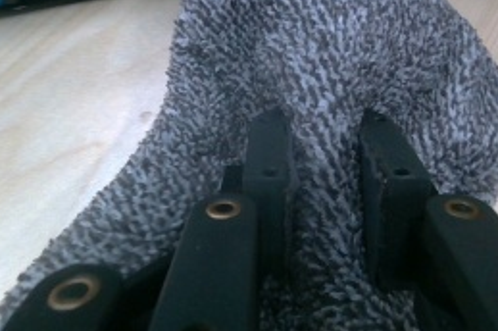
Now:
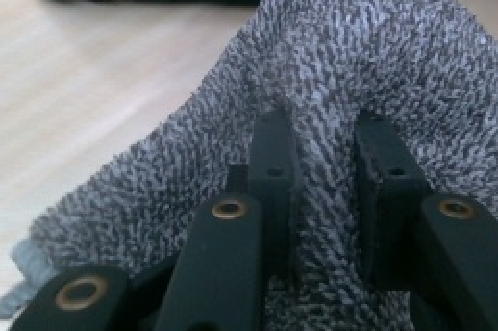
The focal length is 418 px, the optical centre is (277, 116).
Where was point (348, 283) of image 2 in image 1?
moved
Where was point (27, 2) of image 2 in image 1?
out of view
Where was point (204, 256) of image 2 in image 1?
on the gripper
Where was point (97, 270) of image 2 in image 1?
on the gripper
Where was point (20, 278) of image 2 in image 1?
out of view
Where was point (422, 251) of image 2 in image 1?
on the gripper
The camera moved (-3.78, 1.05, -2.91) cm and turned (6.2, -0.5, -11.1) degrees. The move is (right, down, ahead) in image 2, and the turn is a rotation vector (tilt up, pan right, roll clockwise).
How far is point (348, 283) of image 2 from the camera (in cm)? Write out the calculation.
Match in image 1: it moved, so can't triangulate
Depth: about 7.3 cm
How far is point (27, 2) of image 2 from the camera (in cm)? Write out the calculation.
Match in image 1: out of view, so can't triangulate
Depth: about 14.8 cm
